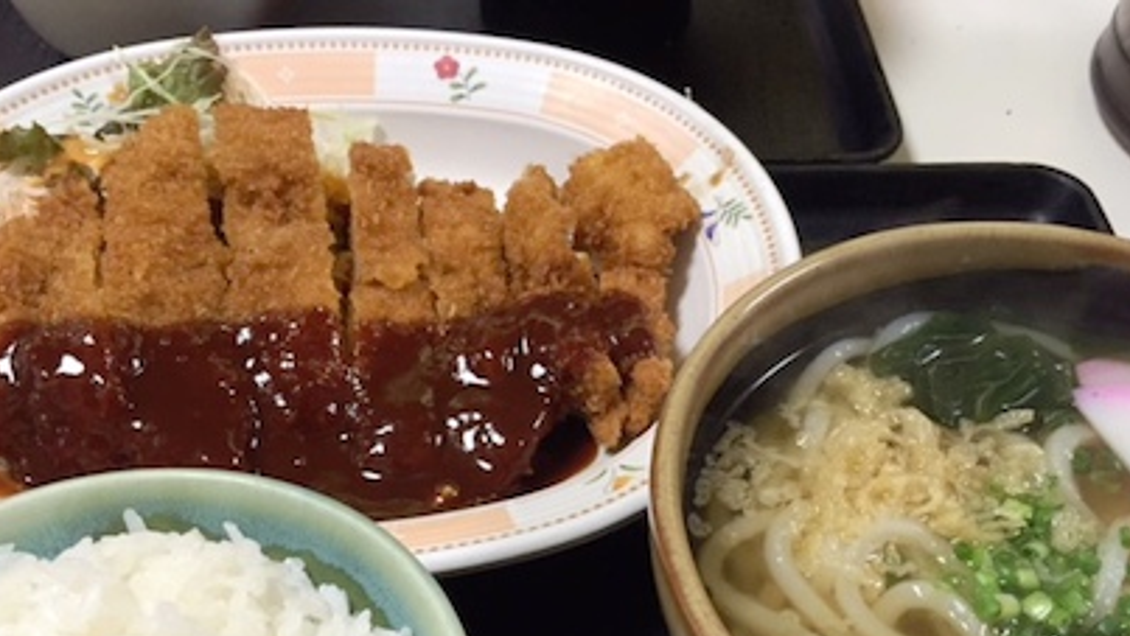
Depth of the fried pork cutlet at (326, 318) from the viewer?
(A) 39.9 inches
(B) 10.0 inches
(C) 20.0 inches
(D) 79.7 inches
(C) 20.0 inches
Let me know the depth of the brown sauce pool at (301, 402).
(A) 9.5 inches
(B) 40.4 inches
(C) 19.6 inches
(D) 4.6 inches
(C) 19.6 inches
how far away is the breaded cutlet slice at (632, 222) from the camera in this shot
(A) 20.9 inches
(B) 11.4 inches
(A) 20.9 inches
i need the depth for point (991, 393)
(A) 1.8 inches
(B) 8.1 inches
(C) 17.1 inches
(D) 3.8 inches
(C) 17.1 inches
